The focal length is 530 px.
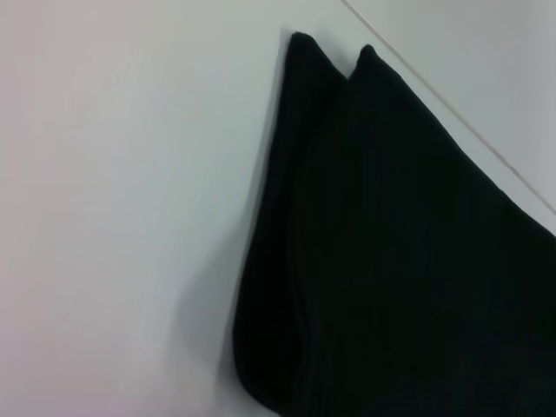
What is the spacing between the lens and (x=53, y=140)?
0.177 metres

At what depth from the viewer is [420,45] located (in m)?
0.392

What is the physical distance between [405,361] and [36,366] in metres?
0.183

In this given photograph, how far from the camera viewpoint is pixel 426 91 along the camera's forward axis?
1.257 ft

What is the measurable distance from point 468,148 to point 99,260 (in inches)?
12.50

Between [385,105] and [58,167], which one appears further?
[385,105]

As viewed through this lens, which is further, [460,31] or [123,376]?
[460,31]

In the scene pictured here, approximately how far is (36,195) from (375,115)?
20.5 centimetres

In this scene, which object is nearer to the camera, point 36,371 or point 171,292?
point 36,371

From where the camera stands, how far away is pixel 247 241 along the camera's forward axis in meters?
0.225

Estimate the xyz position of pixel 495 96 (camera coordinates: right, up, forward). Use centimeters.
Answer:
(19.8, 10.2, 47.5)

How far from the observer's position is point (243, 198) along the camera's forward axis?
23.0cm

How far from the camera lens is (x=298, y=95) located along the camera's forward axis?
0.270m

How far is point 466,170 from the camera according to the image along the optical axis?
0.360 metres

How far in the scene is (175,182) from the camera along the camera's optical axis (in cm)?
20.7

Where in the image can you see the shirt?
[391, 261]

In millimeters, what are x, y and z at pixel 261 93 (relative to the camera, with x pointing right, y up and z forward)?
(-5, 57, 256)
